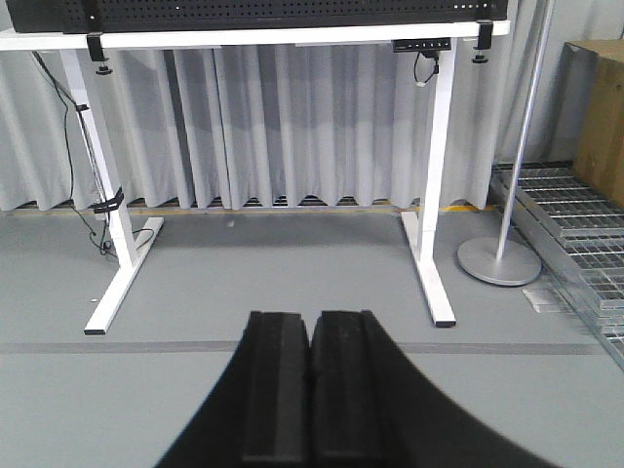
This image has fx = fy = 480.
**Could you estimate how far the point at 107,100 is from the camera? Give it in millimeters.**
1929 millimeters.

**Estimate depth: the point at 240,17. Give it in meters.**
1.089 meters.

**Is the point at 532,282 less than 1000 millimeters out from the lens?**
No.

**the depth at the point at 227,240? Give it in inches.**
75.8 inches.

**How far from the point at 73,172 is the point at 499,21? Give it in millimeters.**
1705 millimeters.

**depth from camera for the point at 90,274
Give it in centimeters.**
174.2 centimeters.

